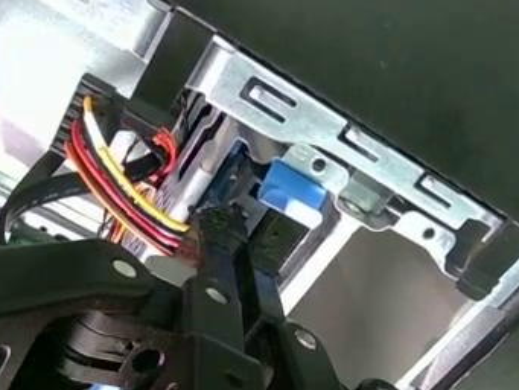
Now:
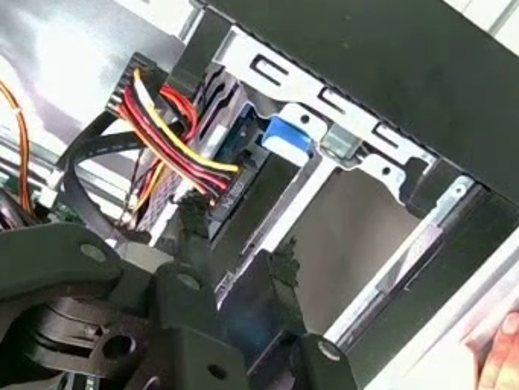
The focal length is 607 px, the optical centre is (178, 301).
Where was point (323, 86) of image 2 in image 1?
[346, 123]
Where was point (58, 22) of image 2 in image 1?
[14, 24]
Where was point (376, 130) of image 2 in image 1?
[421, 183]
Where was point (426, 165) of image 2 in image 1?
[488, 229]
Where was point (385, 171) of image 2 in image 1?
[428, 233]
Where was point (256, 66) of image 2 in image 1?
[249, 94]
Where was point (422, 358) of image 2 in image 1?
out of view
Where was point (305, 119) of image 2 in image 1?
[319, 165]
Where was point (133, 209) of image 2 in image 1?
hidden
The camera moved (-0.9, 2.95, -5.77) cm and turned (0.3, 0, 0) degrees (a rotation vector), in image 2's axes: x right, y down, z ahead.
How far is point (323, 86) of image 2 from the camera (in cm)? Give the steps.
Same point in image 1: (346, 123)
Lens distortion: small
Without the rotation = (346, 123) rotated by (-0.3, 0, 0) degrees = (346, 126)
Disparity in y = 126 - 86 = 40 px
Pixels from centre = 126 - 301 = -175 px
Depth = (focal length * move down - pixels from centre * move ahead) / disparity = (607 * 2.95 - (-175) * (-5.77)) / 40 = (1790.65 - 1009.75) / 40 = 780.9 / 40 = 19.5 cm
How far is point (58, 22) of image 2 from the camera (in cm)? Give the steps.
Same point in image 1: (14, 24)
Lens distortion: small
Without the rotation = (14, 24) rotated by (-0.3, 0, 0) degrees = (14, 28)
Disparity in x = 14 - 58 = -44 px
Pixels from centre = 14 - 178 = -164 px
Depth = (focal length * move right - pixels from centre * move ahead) / disparity = (607 * (-0.9) - (-164) * (-5.77)) / (-44) = (-546.3 - 946.28) / (-44) = -1492.58 / (-44) = 33.9 cm
